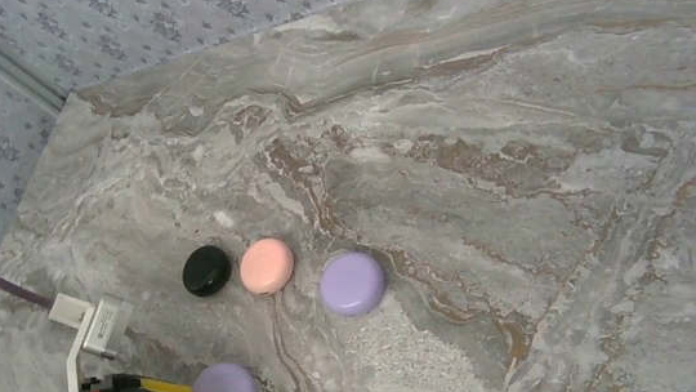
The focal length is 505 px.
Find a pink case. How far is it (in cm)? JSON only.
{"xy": [268, 267], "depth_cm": 41.7}
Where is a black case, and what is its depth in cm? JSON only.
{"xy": [205, 269], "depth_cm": 45.6}
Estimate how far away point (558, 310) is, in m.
0.304
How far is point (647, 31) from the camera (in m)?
0.344
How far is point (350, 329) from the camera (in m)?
0.376
